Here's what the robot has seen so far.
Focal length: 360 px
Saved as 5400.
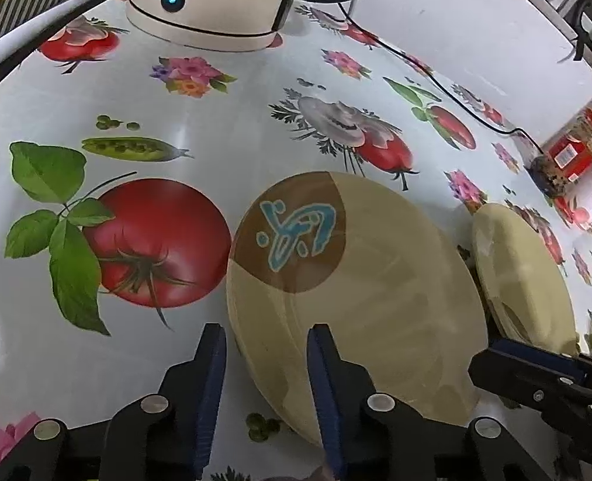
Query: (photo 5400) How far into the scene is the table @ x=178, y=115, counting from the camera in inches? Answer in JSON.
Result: {"estimate_in": 7.8}
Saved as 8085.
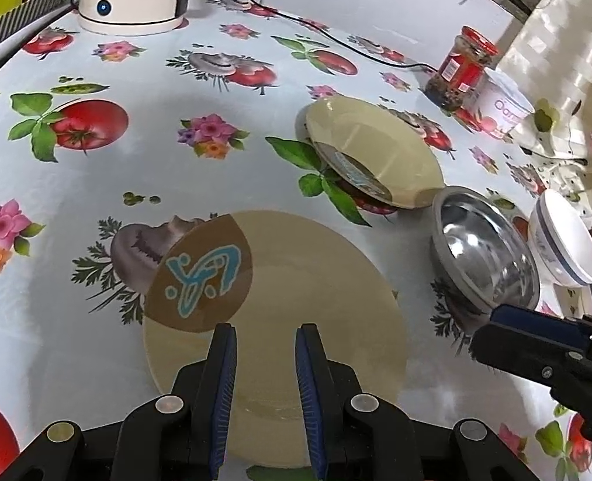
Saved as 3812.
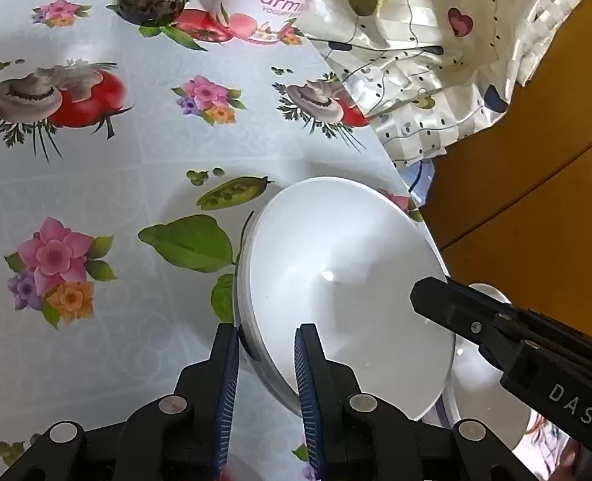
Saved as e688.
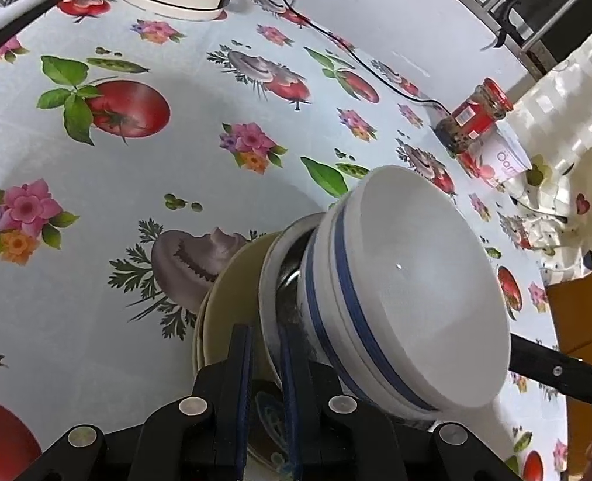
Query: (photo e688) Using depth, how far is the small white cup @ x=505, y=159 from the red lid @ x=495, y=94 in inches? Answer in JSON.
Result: {"estimate_in": 5.0}
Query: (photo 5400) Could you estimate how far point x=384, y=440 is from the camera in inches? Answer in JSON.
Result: {"estimate_in": 2.7}
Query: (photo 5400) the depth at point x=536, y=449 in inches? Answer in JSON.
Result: {"estimate_in": 6.9}
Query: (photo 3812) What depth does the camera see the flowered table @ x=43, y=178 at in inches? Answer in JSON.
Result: {"estimate_in": 6.4}
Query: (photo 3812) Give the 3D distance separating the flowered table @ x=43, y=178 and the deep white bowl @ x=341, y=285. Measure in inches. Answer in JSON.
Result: {"estimate_in": 6.8}
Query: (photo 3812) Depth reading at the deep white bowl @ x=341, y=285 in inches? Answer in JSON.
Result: {"estimate_in": 7.1}
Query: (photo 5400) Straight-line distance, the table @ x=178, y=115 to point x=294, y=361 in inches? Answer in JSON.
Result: {"estimate_in": 6.0}
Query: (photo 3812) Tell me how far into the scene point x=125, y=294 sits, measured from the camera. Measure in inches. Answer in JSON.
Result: {"estimate_in": 6.4}
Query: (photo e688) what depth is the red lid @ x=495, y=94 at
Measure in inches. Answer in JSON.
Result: {"estimate_in": 17.9}
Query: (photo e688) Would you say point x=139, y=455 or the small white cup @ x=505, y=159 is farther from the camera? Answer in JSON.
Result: {"estimate": "small white cup @ x=505, y=159"}
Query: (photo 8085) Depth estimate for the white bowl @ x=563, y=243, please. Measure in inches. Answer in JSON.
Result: {"estimate_in": 10.5}
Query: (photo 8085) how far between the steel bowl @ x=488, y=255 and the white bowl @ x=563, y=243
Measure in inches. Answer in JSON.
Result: {"estimate_in": 3.2}
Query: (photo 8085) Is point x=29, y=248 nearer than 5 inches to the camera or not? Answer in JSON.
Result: {"estimate": false}
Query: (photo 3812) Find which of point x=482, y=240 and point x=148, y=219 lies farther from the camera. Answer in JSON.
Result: {"estimate": "point x=482, y=240"}
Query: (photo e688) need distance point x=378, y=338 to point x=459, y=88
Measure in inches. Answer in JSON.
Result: {"estimate_in": 31.9}
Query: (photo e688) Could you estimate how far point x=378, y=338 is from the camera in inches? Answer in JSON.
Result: {"estimate_in": 4.1}
